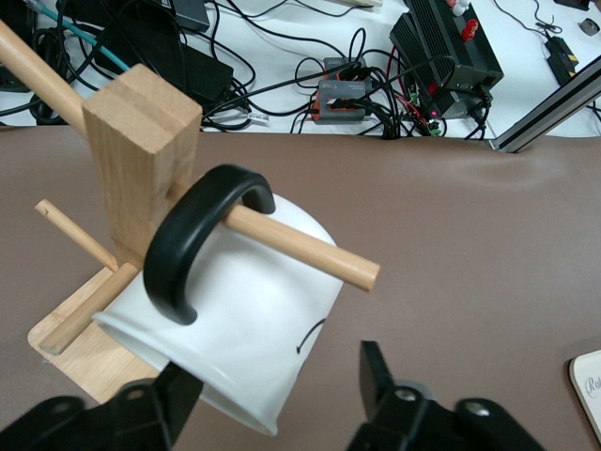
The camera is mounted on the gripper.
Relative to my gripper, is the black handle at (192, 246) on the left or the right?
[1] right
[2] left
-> [2]
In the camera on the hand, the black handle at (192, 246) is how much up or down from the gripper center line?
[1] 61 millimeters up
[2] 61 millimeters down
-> [1]
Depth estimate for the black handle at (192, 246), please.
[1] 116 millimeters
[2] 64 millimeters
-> [1]
